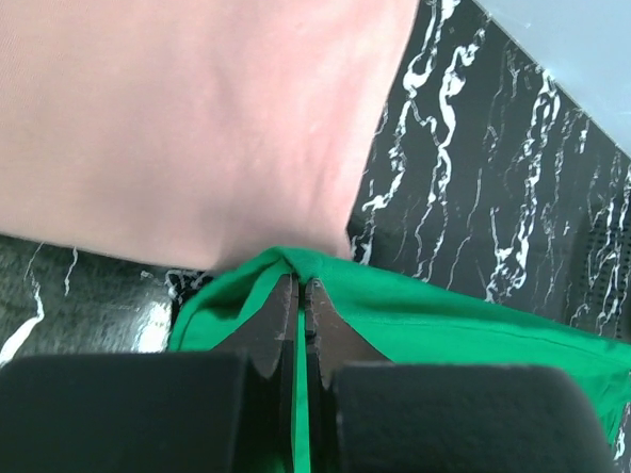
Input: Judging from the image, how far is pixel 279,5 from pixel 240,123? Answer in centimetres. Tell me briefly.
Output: The straight-line distance between pixel 279,5 and pixel 240,123 is 5.8 cm.
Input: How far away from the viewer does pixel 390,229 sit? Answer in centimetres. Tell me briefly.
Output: Pixel 390,229 has a depth from the camera of 31.3 cm.
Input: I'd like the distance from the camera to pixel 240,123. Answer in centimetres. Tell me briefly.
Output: The camera depth at pixel 240,123 is 18.6 cm.
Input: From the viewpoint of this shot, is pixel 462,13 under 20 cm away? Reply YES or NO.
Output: NO
